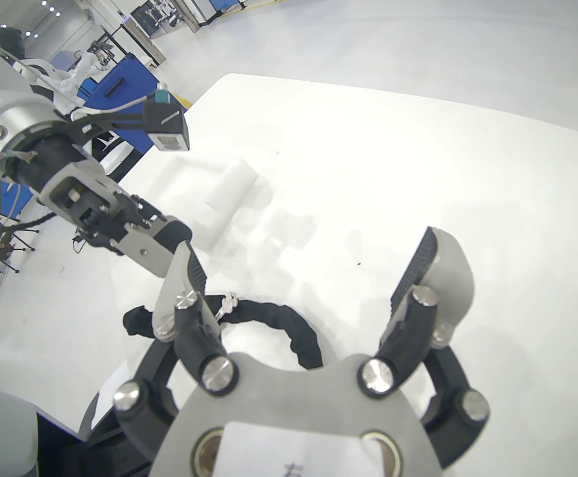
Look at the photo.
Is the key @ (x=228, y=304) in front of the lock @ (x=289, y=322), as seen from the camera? no
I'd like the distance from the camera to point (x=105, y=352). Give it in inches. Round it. 52 in
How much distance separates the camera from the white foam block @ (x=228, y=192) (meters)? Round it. 0.34 m
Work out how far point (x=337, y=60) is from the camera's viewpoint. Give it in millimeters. 1742 mm
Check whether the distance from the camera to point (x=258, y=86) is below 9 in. no
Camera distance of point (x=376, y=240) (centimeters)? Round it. 24 cm
